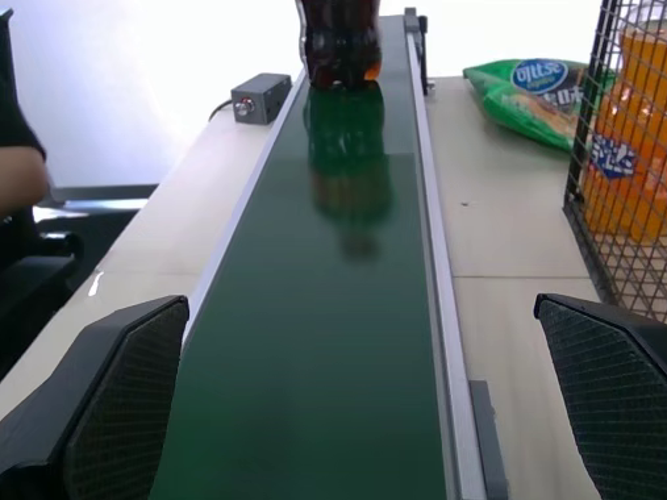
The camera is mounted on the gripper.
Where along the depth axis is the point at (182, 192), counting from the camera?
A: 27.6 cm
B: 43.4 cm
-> B
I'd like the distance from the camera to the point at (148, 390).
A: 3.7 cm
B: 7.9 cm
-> B
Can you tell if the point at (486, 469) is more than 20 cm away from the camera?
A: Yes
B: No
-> B
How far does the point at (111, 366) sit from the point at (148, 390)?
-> 1.3 cm.
